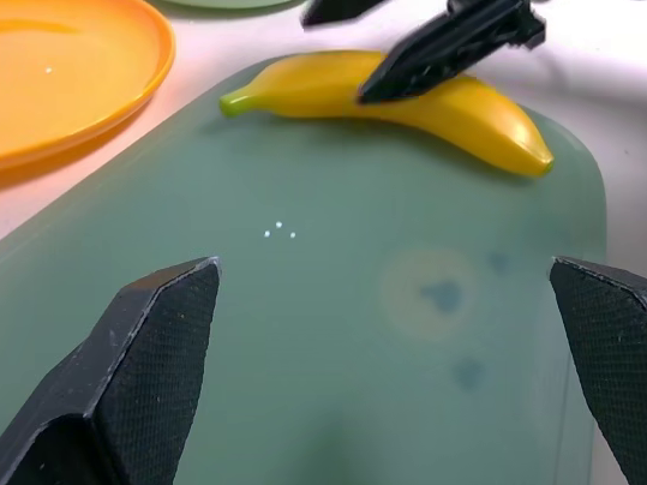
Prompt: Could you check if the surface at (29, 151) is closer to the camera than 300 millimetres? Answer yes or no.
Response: Yes

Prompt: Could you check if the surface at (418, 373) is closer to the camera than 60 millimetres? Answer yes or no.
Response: No

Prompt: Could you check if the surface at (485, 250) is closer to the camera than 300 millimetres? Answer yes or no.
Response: Yes

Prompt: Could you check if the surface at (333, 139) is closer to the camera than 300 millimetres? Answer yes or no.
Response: Yes

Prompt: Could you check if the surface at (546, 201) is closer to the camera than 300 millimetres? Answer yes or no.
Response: Yes

